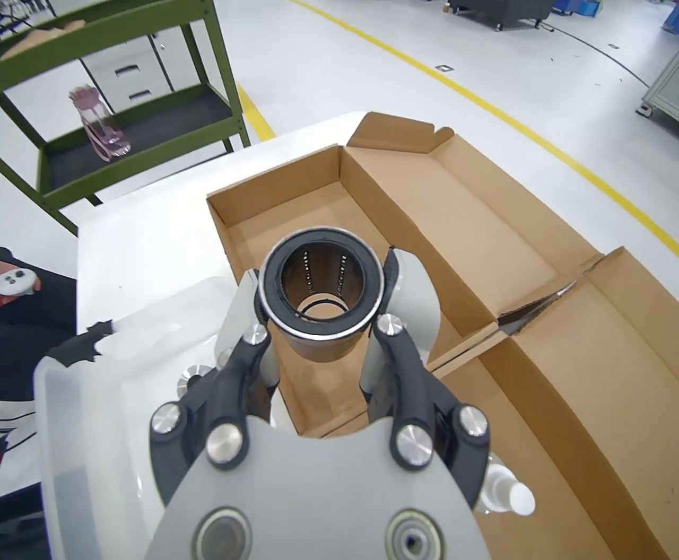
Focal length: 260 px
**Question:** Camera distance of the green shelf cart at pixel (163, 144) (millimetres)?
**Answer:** 744 mm.

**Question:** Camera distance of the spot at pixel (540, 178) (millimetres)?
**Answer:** 1261 mm.

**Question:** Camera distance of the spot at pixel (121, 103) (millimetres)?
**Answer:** 1341 mm.

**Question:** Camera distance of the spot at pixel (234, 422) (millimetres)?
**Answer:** 61 mm.

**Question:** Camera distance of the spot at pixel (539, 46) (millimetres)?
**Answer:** 2068 mm.

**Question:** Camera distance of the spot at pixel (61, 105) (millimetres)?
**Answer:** 1777 mm.

